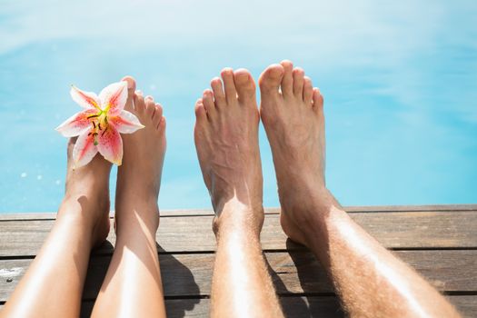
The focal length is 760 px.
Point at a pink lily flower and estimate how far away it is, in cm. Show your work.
Pixel: (100, 124)
Edges: (78, 167), (120, 82)
Apparent span = sqrt((120 - 78)**2 + (167 - 82)**2) = 95 px
Actual span ~ 13.5 cm
Distance from the camera = focal length * actual span / apparent span = 760 * 13.5 / 95 = 108.0 cm
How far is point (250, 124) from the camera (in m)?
1.249
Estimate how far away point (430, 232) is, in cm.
120.5
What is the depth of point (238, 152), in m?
1.206
